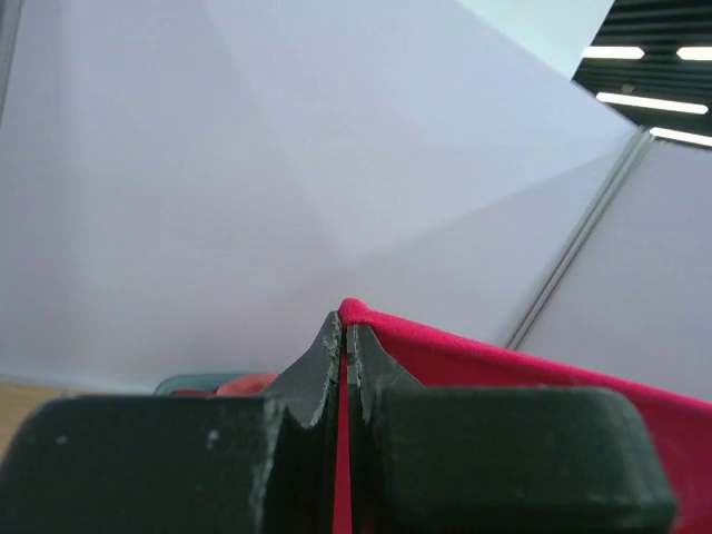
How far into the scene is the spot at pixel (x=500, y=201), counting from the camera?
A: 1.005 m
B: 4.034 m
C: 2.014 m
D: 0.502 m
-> A
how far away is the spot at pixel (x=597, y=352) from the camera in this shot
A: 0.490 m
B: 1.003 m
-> B
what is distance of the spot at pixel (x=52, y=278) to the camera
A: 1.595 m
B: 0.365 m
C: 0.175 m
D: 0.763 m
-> D
